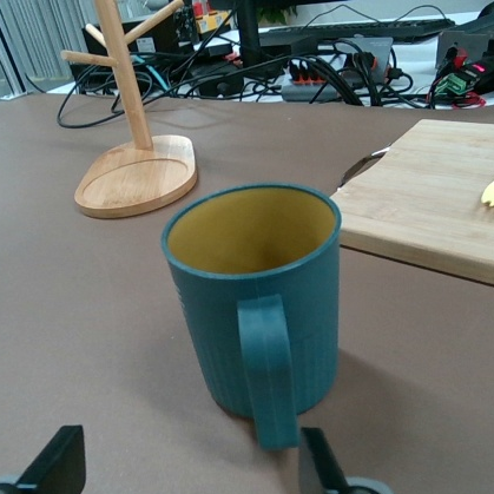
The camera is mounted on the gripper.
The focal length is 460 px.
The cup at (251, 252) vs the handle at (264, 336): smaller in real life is the handle.
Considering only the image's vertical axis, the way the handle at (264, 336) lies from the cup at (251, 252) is down.
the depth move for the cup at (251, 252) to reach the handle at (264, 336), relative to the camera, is closer
